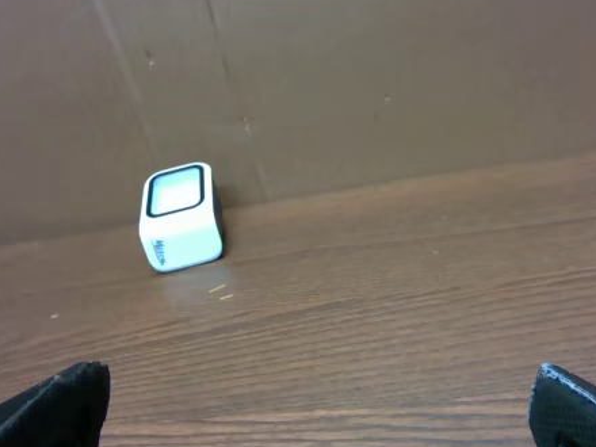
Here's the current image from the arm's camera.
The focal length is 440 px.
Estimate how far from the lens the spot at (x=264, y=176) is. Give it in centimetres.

about 63.5 centimetres

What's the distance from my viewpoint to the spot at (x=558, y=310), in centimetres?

about 32.6 centimetres

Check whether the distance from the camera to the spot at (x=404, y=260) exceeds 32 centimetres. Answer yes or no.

yes

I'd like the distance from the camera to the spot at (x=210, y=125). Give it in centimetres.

about 61.2 centimetres

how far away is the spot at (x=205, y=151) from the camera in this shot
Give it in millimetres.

about 630 millimetres

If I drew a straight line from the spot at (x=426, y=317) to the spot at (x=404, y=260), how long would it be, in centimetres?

about 8.8 centimetres

